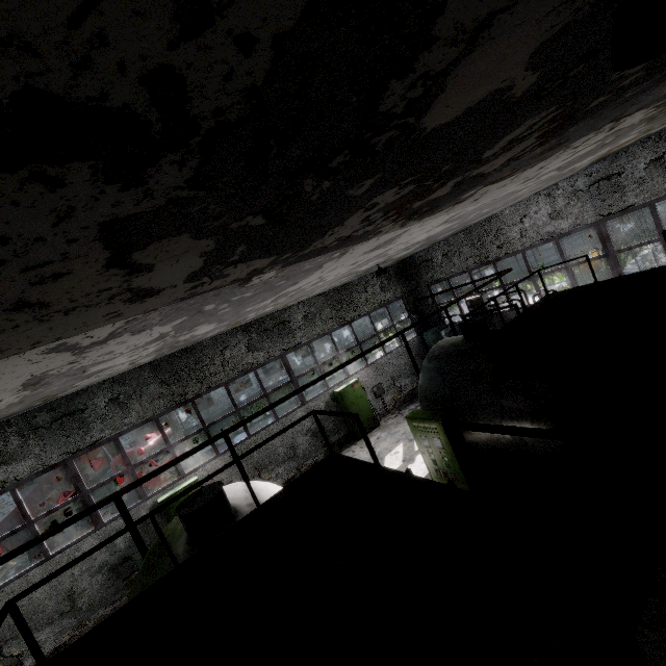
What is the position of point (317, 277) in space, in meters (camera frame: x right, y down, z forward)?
(-0.39, -1.44, 8.59)

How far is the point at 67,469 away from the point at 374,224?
1197 cm

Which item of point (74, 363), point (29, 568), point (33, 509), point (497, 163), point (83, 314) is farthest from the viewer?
point (33, 509)

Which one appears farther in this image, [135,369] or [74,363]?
[135,369]

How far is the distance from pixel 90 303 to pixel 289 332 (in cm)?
1203

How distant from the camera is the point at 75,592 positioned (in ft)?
32.8

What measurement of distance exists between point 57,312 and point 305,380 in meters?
33.2

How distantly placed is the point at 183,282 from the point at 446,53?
116 inches

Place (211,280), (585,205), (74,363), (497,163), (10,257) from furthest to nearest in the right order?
(585,205), (74,363), (497,163), (211,280), (10,257)

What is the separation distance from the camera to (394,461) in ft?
39.9

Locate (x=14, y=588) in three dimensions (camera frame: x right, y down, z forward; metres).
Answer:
(-8.97, 7.19, 9.37)

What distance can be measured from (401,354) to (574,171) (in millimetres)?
10500

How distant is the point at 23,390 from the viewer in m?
5.95

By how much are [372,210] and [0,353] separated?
13.3 ft

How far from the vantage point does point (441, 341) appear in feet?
33.5

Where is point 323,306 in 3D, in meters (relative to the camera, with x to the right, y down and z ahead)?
(-0.47, -1.27, 15.97)

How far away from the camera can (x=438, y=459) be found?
8.78 meters

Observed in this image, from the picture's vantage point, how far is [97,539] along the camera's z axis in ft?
34.2

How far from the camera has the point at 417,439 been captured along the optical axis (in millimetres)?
9156

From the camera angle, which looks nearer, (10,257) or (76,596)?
(10,257)

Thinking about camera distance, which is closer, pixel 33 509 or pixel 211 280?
pixel 211 280

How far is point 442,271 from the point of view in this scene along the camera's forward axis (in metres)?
17.2

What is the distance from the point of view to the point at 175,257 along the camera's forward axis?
104 inches
